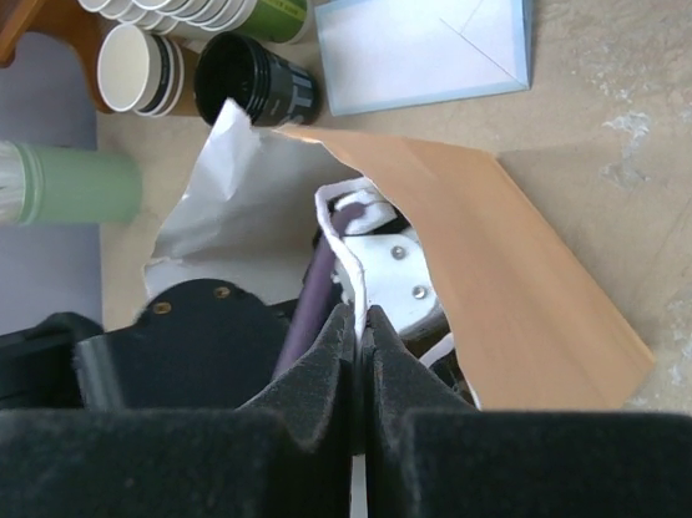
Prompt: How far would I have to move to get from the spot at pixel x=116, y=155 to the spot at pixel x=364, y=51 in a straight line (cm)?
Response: 43.9

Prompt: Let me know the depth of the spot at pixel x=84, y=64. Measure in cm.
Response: 78.4

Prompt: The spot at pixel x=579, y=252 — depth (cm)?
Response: 42.8

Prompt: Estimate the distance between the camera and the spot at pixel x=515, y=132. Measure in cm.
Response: 45.4

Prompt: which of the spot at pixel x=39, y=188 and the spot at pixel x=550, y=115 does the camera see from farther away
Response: spot at pixel x=39, y=188

